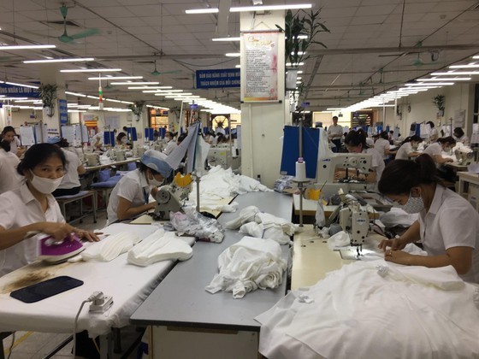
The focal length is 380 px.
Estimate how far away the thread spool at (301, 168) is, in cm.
282.4
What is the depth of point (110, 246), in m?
2.20
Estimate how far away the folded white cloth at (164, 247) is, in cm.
214.1
